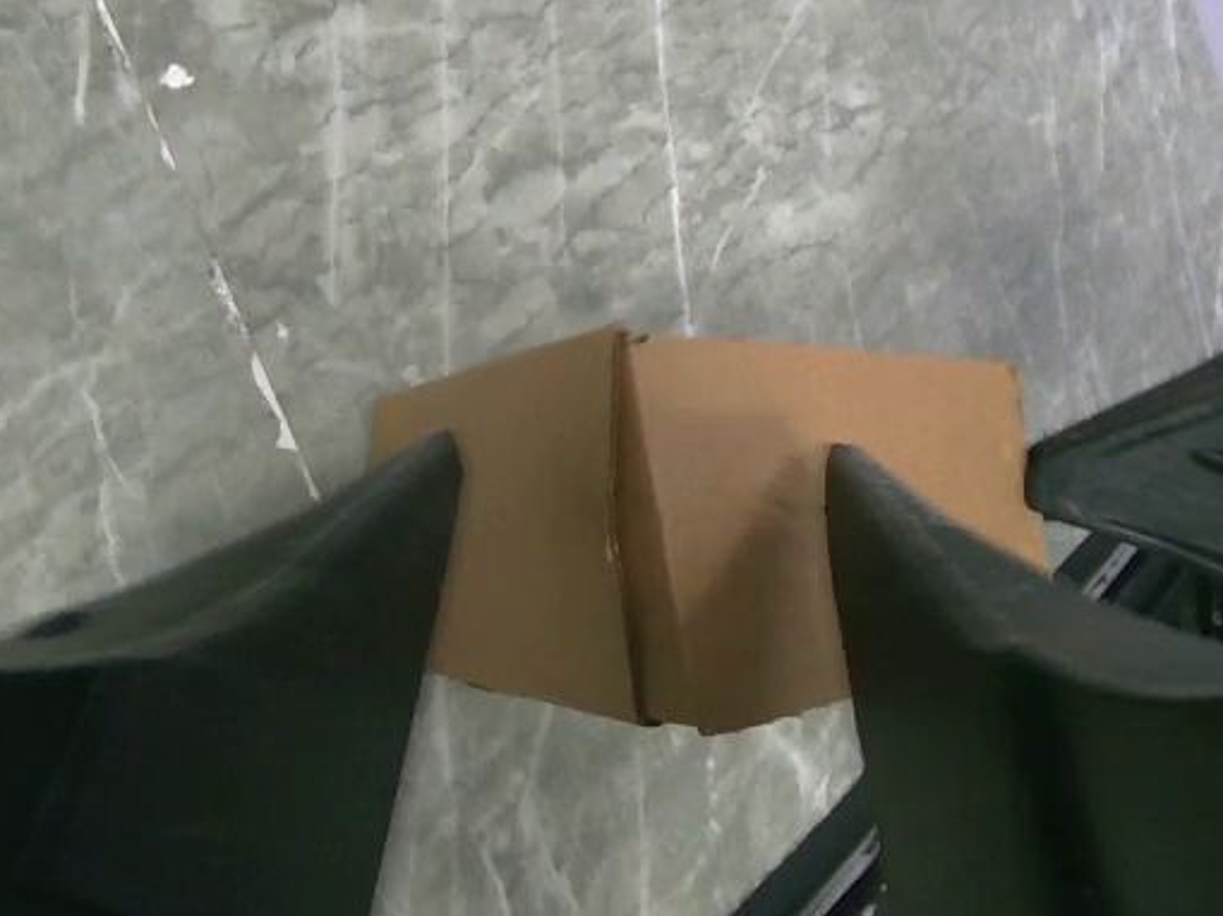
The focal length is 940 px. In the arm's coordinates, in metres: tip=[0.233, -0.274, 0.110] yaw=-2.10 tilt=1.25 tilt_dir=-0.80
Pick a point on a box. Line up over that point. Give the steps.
Box: at (727, 485)
Going straight down, the gripper lands at: (638, 460)
Error right in the image ≈ 0.009 m
Error up in the image ≈ -0.004 m
Image right, in the arm's axes = (cos(yaw), sin(yaw)) = (cos(-2.10), sin(-2.10)) = (-0.505, -0.863)
Image up, in the arm's axes = (-sin(yaw), cos(yaw)) = (0.863, -0.505)
Move = error right × image right + error up × image up = 0.009 × (-0.505, -0.863) + (-0.004) × (0.863, -0.505) = (-0.008, -0.006) m
New position = tip + move = (0.233, -0.274) + (-0.008, -0.006) = (0.225, -0.280) m
Distance to move = √((-0.008)² + (-0.006)²) = 0.010 m
Already lined up (within 0.02 m)? 0.010 < 0.02, so yes
